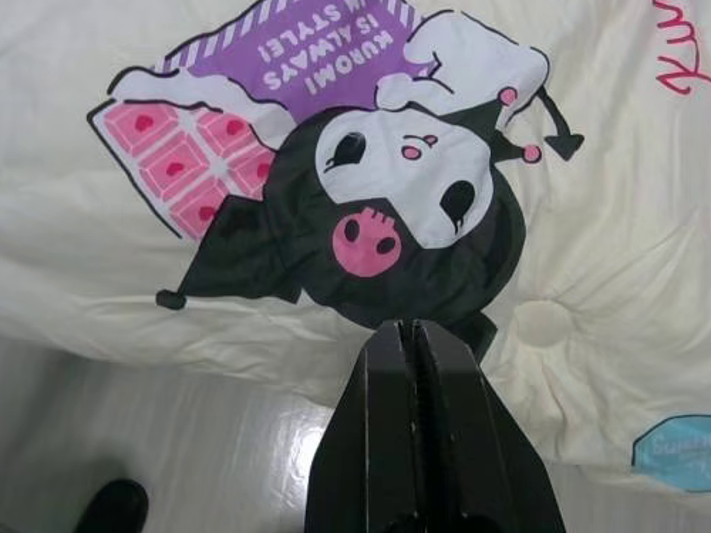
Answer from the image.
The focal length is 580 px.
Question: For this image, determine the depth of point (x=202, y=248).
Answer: 0.313 meters.

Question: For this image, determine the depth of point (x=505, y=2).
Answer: 0.339 meters.

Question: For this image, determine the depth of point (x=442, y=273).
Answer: 0.318 meters.

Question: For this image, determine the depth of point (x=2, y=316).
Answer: 0.339 meters.

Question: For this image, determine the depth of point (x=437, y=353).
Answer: 0.088 meters.

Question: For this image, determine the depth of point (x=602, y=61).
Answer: 0.346 meters.

